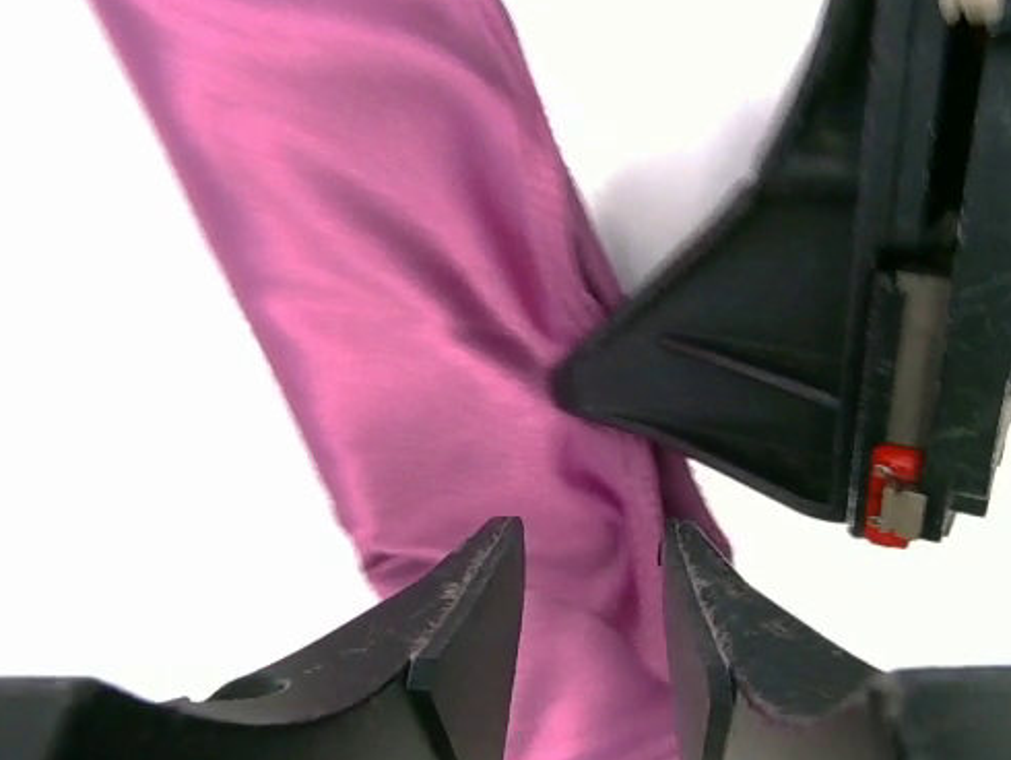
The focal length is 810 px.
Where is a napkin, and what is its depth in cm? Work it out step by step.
Pixel: (401, 331)
Endpoints: (287, 403), (600, 250)
Apparent size = √((600 - 287)² + (403 - 250)²) = 348 px
True size ≈ 8.5 cm
Depth = focal length × true size / apparent size = 810 × 8.5 / 348 = 19.8 cm
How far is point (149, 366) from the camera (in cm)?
18.5
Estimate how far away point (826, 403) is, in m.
0.16
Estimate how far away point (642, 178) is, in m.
0.21
